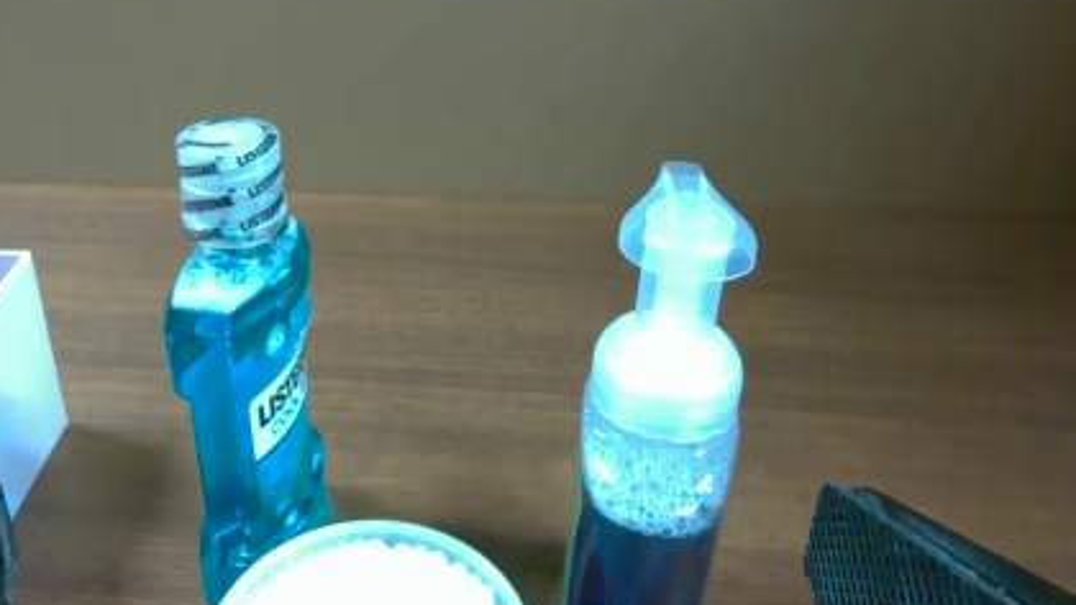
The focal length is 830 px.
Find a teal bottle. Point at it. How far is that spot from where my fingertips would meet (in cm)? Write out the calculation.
Where the fingertips would meet: pixel (430, 521), depth ≈ 9.5 cm
Teal bottle: pixel (239, 306), depth ≈ 24.4 cm
Ahead = object depth − fingertip depth = 24.4 − 9.5 = 14.9 cm
Right of the fingertips ≈ -5.6 cm
Down from the fingertips ≈ -0.8 cm
Total distance = √(ahead² + right² + down²) = √(14.9² + (-5.6)² + (-0.8)²) = 15.9 cm
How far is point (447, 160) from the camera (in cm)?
63.2
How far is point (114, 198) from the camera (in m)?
0.624
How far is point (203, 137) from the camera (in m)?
0.246
